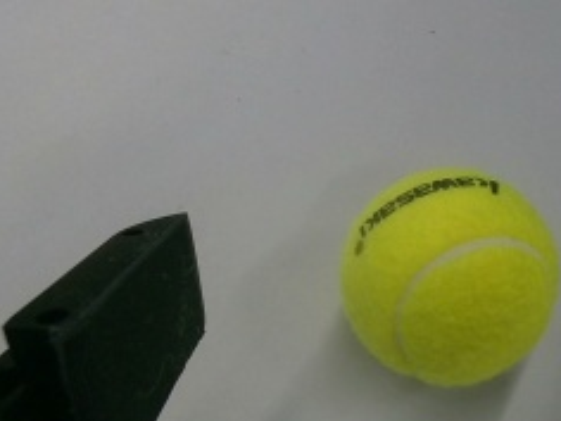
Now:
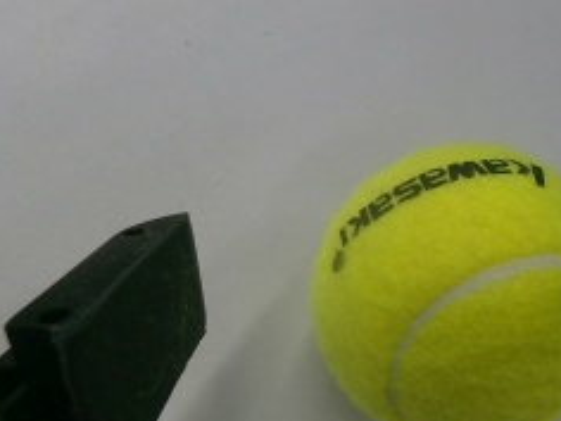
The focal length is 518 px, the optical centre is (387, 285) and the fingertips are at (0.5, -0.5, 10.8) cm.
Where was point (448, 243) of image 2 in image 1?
[432, 230]
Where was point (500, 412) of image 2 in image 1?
[470, 344]
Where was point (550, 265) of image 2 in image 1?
[499, 243]
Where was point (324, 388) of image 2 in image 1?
[348, 343]
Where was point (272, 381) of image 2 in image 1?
[307, 346]
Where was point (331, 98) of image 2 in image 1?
[348, 138]
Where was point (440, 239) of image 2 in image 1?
[427, 228]
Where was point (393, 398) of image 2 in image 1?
[397, 337]
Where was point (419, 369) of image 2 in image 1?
[414, 315]
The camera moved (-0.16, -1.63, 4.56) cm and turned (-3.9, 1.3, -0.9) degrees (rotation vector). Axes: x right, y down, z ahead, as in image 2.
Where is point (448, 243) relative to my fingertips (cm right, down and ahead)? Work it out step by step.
In image 1: (432, 230)
Lens distortion: small
Without the rotation = (432, 230) rotated by (3.9, -1.3, 0.9) degrees = (422, 195)
Shift in y = 195 − 243 = -48 px
Pixels from centre = 195 − 285 = -90 px
Depth = (focal length × move down − pixels from centre × move ahead) ÷ shift = (518 × (-1.63) − (-90) × 4.56) ÷ (-48) = (-844.34 − (-410.4)) ÷ (-48) = -433.94 ÷ (-48) = 9.0 cm
Right of the camera = (x − centre x) × depth ÷ focal length = (448 − 387) × 9.0 ÷ 518 = 1.1 cm
Down from the camera = (y − centre y) × depth ÷ focal length = (243 − 285) × 9.0 ÷ 518 = -0.7 cm
From the fingertips = (right, down, depth) − fingertips = (1.1, -0.7, 9.0) − (0.5, -0.5, 10.8) = (0.6, -0.2, -1.8) cm
Is that point where the fingertips would close? yes
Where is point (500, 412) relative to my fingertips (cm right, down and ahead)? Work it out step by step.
In image 1: (470, 344)
Lens distortion: small
Without the rotation = (470, 344) rotated by (3.9, -1.3, 0.9) degrees = (457, 310)
Shift in y = 310 − 412 = -102 px
Pixels from centre = 310 − 285 = 25 px
Depth = (focal length × move down − pixels from centre × move ahead) ÷ shift = (518 × (-1.63) − 25 × 4.56) ÷ (-102) = (-844.34 − 114) ÷ (-102) = -958.34 ÷ (-102) = 9.4 cm
Right of the camera = (x − centre x) × depth ÷ focal length = (500 − 387) × 9.4 ÷ 518 = 2.1 cm
Down from the camera = (y − centre y) × depth ÷ focal length = (412 − 285) × 9.4 ÷ 518 = 2.3 cm
From the fingertips = (right, down, depth) − fingertips = (2.1, 2.3, 9.4) − (0.5, -0.5, 10.8) = (1.6, 2.8, -1.4) cm
Is that point where the fingertips would close? no
